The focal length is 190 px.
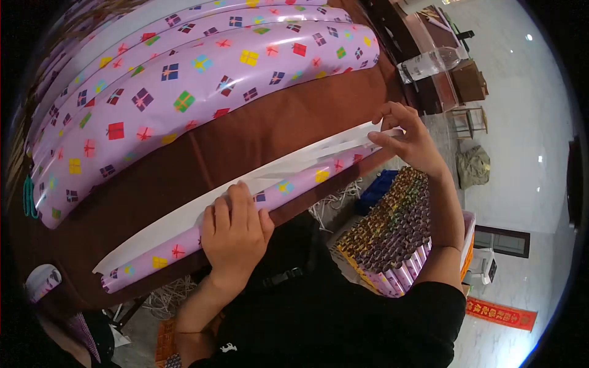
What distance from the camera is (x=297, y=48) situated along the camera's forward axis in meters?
0.22

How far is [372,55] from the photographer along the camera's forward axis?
1.011 feet

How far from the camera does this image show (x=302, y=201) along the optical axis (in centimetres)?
29.4

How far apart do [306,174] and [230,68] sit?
177 millimetres

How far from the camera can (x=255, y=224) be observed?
0.22m

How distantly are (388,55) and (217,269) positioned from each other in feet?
2.03

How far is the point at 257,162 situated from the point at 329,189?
13.2 centimetres

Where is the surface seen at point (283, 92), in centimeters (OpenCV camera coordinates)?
(-1.7, -14.4, 27.0)

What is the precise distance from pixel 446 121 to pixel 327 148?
319.7 centimetres

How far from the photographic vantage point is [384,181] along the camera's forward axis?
146.3cm

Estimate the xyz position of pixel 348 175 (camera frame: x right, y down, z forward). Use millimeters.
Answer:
(98, -17, 334)

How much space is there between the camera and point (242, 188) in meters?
0.23

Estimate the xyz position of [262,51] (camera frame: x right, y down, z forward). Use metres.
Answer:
(-0.040, -0.171, 0.195)

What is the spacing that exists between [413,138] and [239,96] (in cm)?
23.8

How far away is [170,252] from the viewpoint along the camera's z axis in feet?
0.63

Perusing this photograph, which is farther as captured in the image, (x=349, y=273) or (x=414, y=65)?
(x=349, y=273)

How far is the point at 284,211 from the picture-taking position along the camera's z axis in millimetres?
288

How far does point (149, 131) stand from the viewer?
161 mm

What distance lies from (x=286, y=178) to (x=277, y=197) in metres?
0.03
